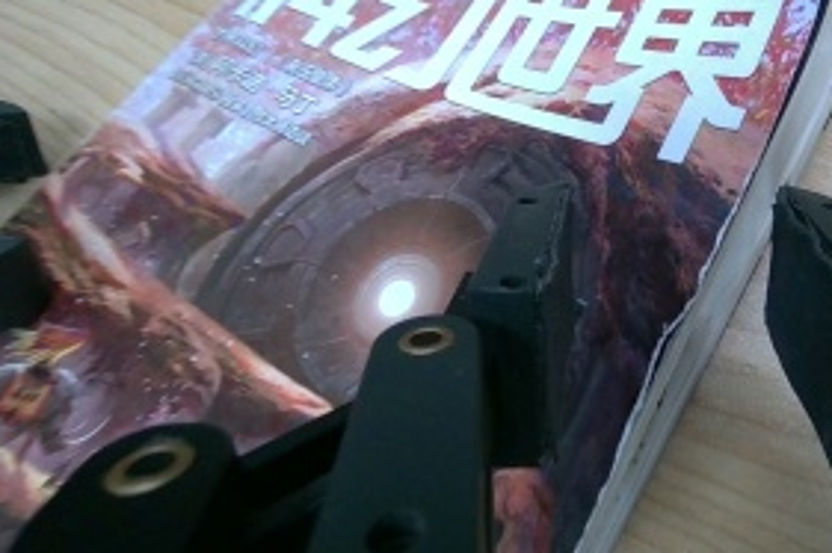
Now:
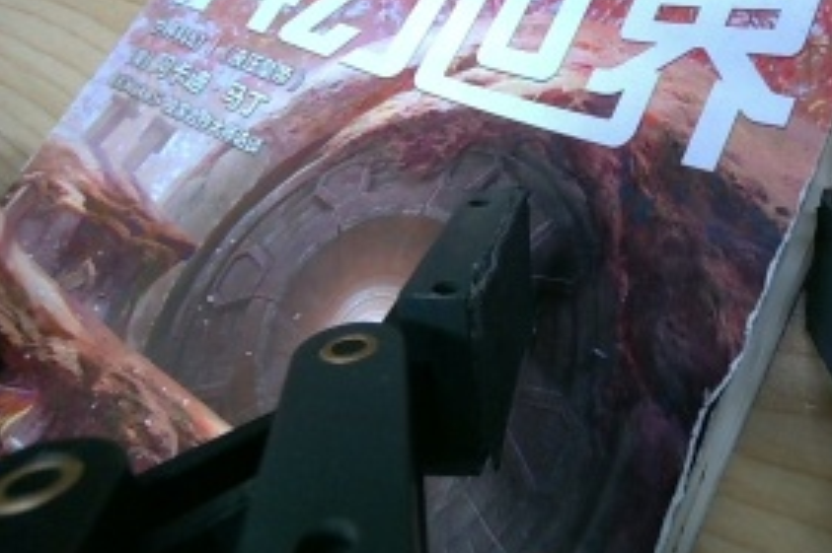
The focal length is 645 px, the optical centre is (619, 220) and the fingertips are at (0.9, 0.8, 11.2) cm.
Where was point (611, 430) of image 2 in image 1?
[587, 361]
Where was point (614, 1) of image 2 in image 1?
[611, 34]
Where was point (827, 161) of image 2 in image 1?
[771, 161]
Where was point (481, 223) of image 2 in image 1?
[534, 219]
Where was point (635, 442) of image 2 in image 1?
[606, 369]
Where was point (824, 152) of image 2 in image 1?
[766, 151]
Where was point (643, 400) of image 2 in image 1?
[615, 337]
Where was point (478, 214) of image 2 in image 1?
[529, 211]
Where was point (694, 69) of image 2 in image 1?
[671, 86]
